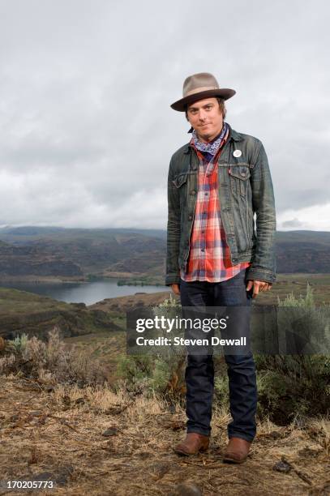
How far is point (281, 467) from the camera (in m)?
2.76
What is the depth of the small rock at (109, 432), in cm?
367.0
